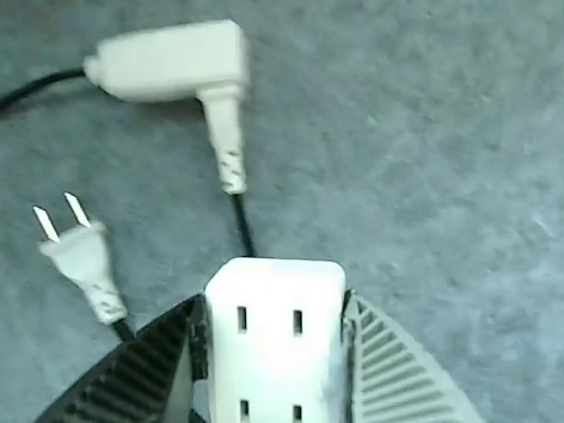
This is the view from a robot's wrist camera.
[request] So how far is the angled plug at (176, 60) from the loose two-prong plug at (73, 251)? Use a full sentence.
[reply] The 3D distance between the angled plug at (176, 60) and the loose two-prong plug at (73, 251) comes to 8.2 cm.
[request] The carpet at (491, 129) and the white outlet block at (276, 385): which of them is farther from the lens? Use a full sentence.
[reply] When the carpet at (491, 129) and the white outlet block at (276, 385) are compared by camera distance, the farther is the carpet.
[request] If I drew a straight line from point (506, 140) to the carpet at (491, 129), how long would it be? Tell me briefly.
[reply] Straight-line distance, point (506, 140) to the carpet at (491, 129): 0.6 cm.
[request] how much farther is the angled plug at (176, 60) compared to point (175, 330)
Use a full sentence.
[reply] Behind point (175, 330), at a greater camera distance, sits the angled plug at (176, 60), by 6.4 cm.
